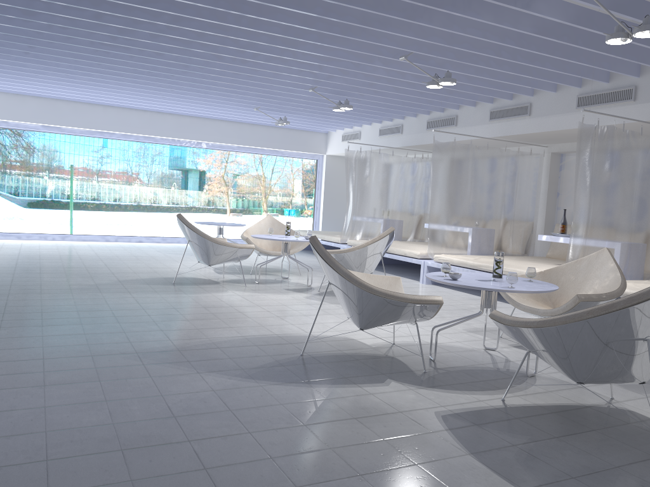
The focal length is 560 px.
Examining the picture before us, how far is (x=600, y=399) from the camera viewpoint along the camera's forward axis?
3032mm

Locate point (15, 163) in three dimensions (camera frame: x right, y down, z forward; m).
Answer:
(-6.05, -1.56, 11.00)

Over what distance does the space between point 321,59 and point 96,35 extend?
2302mm

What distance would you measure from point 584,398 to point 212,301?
324 cm

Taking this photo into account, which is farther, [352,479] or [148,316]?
[148,316]

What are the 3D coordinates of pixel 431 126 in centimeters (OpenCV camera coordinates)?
(168, -184, 882)

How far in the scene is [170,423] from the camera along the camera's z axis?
7.74 feet

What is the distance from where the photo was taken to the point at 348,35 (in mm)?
5021

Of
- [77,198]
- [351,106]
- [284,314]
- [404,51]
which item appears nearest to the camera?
[284,314]

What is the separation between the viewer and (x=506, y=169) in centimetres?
777

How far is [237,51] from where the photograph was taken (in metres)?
5.99

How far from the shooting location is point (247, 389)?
2841mm

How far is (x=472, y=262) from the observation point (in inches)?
256

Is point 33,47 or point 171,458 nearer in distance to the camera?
point 171,458

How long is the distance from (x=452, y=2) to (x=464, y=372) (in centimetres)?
272

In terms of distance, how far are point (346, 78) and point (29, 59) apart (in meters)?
3.93

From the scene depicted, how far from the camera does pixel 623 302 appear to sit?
2328mm

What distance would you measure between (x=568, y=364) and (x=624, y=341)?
10.1 inches

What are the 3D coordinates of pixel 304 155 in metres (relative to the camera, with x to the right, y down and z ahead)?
(-0.44, -1.89, 11.99)

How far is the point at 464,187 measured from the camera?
7464 millimetres

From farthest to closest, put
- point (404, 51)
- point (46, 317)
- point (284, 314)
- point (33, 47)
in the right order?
point (33, 47)
point (404, 51)
point (284, 314)
point (46, 317)

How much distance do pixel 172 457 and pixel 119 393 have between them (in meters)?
0.75

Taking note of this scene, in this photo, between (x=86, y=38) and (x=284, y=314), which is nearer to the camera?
(x=284, y=314)
